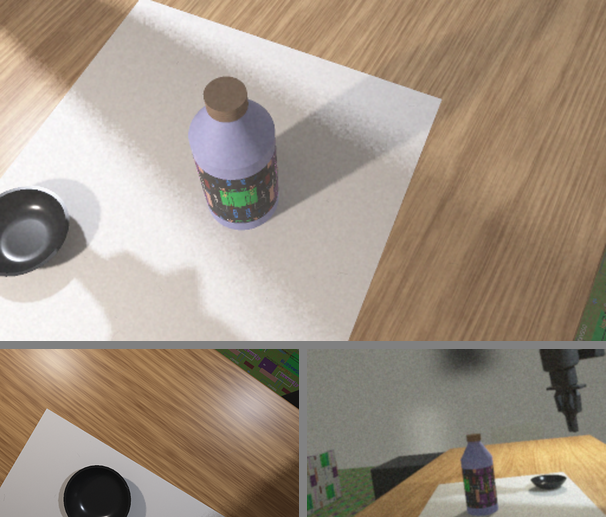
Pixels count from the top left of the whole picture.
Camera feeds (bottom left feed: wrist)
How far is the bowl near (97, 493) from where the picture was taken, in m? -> 0.278 m
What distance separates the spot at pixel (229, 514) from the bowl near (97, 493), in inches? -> 6.7 in
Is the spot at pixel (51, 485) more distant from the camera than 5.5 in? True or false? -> true
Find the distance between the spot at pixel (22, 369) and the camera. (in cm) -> 29.2 cm
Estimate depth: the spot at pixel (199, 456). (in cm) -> 27.5 cm
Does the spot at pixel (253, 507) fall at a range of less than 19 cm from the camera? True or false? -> false
